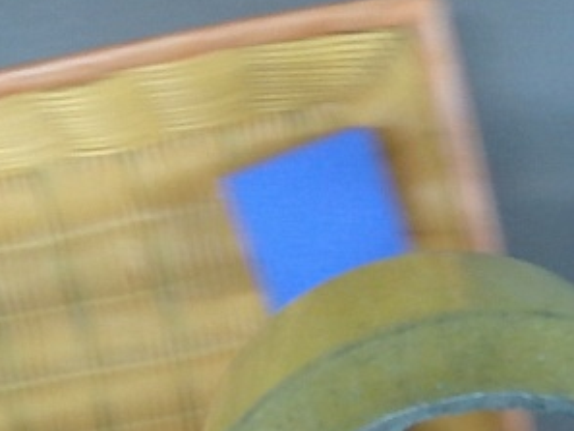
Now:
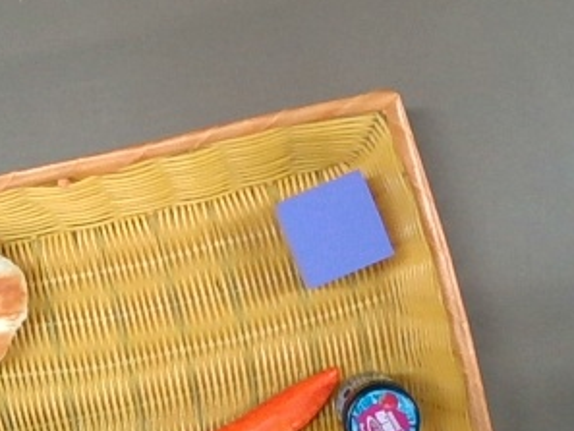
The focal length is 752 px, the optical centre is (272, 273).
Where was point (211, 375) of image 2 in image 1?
[131, 407]
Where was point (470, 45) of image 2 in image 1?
out of view
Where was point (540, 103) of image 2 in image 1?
out of view
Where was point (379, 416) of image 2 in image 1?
out of view
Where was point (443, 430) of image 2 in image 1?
out of view
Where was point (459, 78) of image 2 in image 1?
out of view
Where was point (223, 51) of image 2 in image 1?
out of view
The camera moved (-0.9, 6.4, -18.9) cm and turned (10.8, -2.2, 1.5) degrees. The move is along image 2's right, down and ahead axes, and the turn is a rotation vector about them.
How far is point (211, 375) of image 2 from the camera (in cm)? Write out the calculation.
Same point in image 1: (131, 407)
Lens distortion: small
Corrected for the turn = (131, 407) rotated by (-10.8, 2.2, -1.5) degrees = (160, 562)
Parallax in y = 562 − 375 = 187 px
Pixels from centre = 562 − 273 = 289 px
Depth = (focal length × move down − pixels from centre × move ahead) ÷ parallax = (752 × 6.4 − 289 × (-18.9)) ÷ 187 = (4812.8 − (-5462.1)) ÷ 187 = 10274.9 ÷ 187 = 54.9 cm
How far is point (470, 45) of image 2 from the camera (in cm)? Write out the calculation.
Same point in image 1: out of view, so can't triangulate
Estimated depth ≈ 55.6 cm
